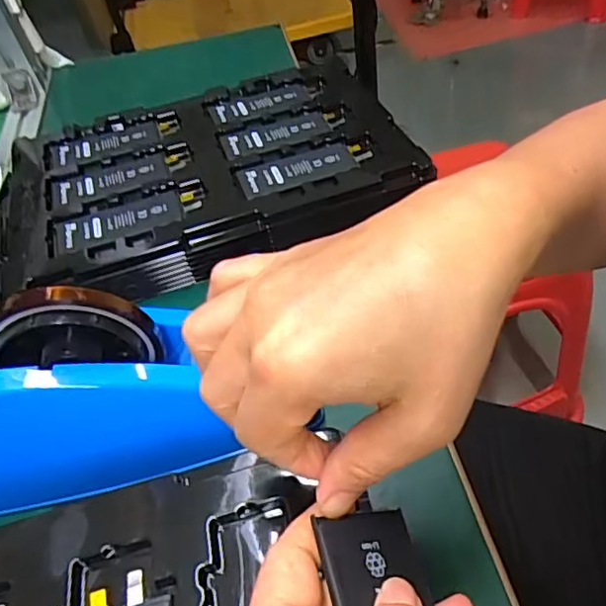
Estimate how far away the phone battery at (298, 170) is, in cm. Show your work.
Endpoints: (241, 187), (354, 155)
True size ≈ 9.8 cm
Size in pixels = √((354 - 241)² + (187 - 155)²) = 117 px
Focal length ≈ 580 px
Depth = focal length × true size / size in pixels = 580 × 9.8 / 117 = 48.6 cm
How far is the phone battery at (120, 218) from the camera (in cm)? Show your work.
Endpoints: (54, 240), (184, 205)
True size ≈ 10.6 cm
Size in pixels = √((184 - 54)² + (240 - 205)²) = 135 px
Depth = focal length × true size / size in pixels = 580 × 10.6 / 135 = 45.5 cm
